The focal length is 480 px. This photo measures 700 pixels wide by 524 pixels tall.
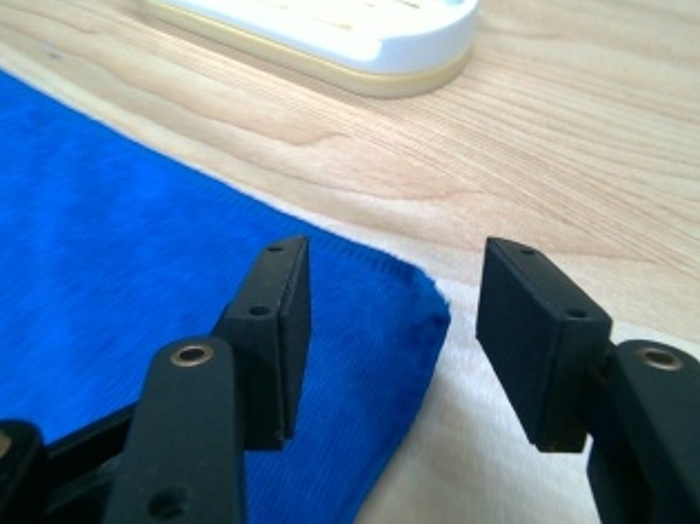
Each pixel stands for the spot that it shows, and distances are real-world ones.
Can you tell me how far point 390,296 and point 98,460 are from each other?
8.9cm

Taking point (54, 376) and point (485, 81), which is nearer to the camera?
point (54, 376)

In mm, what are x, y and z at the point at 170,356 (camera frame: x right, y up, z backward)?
(-26, -13, -69)

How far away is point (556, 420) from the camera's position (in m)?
0.078

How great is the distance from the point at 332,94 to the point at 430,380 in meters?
0.120

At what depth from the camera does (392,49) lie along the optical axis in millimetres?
169

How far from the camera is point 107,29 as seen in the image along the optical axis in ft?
0.732

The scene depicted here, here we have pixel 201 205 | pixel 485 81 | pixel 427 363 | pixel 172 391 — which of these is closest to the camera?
pixel 172 391

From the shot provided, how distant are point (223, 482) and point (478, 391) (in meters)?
0.089

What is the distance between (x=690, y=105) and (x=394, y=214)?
122 mm

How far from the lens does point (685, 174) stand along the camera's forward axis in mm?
159

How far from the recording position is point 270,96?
19.1 cm

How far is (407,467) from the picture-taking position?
118mm

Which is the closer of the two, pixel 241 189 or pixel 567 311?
pixel 567 311

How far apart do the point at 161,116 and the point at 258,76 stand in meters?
0.042

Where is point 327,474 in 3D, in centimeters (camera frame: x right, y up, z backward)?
(-0.5, -5.2, -11.8)

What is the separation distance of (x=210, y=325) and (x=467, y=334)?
2.89 inches

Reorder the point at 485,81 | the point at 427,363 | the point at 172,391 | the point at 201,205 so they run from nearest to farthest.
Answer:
the point at 172,391
the point at 427,363
the point at 201,205
the point at 485,81

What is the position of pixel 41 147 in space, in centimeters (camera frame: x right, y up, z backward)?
(-11.5, 4.3, -18.0)

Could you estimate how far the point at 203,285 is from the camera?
0.482 feet

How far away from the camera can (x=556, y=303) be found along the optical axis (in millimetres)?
76

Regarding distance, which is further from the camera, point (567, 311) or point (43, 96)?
point (43, 96)

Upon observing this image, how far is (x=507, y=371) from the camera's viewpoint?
3.53 inches
